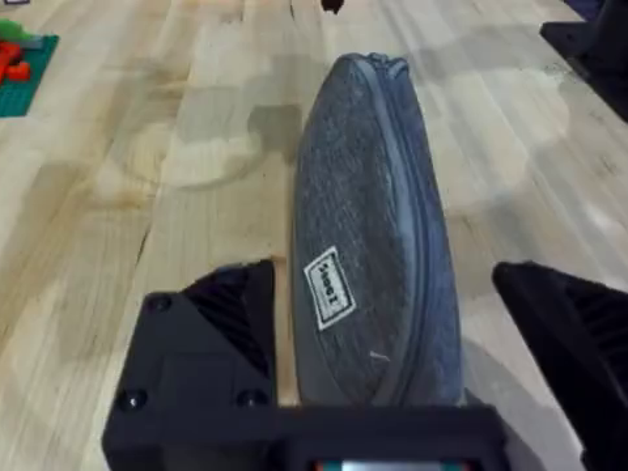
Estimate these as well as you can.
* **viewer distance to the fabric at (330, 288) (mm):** 209
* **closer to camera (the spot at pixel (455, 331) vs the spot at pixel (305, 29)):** spot at pixel (455, 331)
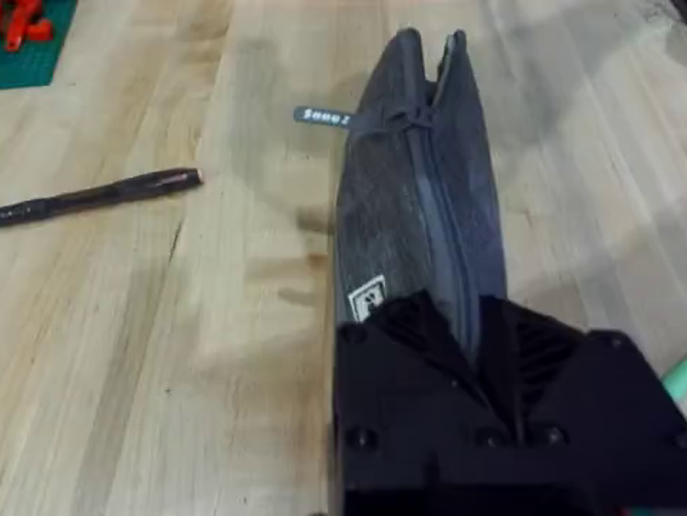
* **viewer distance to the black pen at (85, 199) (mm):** 318
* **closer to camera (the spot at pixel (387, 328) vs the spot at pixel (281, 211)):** spot at pixel (387, 328)
